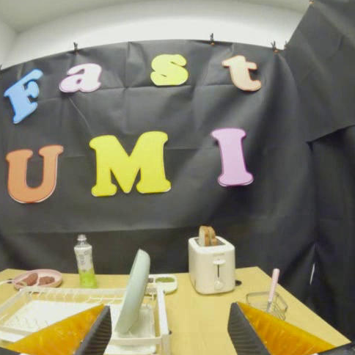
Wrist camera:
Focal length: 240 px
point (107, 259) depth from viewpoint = 39.2 in
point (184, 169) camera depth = 43.3 in
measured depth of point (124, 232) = 40.4 in
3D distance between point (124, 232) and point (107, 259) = 6.6 in
